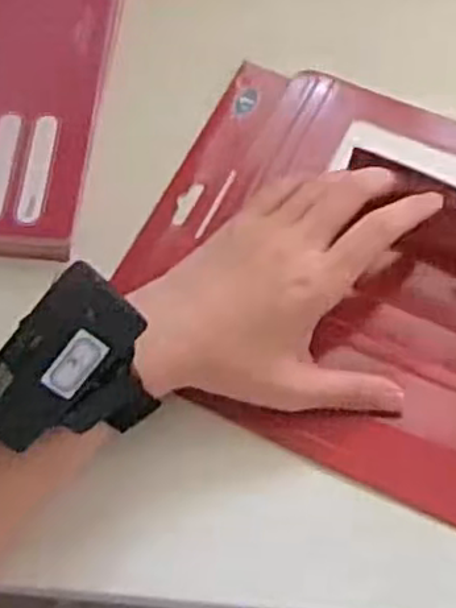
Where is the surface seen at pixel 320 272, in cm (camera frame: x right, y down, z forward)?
(4.1, -1.4, 37.1)

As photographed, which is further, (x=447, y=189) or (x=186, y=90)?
(x=186, y=90)

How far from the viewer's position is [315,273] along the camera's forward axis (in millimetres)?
370

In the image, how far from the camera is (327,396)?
376 mm

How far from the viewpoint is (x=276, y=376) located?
369 millimetres

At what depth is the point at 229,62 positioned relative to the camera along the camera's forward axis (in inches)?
19.28

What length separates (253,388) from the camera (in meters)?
0.369

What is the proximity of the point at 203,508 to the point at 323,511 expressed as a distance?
0.055 meters

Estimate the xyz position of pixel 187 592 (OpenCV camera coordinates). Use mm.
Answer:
(-19, 134, 389)

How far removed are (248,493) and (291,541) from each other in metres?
0.031

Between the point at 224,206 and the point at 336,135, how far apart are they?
0.247ft

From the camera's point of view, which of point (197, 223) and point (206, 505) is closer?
point (206, 505)

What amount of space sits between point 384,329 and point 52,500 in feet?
0.619

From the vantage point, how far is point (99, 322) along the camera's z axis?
1.013 ft

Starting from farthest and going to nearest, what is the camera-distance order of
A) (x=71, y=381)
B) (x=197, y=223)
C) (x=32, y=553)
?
1. (x=197, y=223)
2. (x=32, y=553)
3. (x=71, y=381)

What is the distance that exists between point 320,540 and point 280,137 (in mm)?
214

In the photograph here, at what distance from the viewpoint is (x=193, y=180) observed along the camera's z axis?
45.2 cm

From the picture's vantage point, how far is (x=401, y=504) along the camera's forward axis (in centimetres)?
38.0

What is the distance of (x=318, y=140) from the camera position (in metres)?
0.463

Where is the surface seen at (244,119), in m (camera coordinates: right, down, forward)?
(0.009, -0.102, 0.468)

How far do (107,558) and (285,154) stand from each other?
229 millimetres

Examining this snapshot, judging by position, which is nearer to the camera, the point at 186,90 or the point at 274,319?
the point at 274,319

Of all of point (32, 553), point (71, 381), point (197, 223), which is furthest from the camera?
point (197, 223)
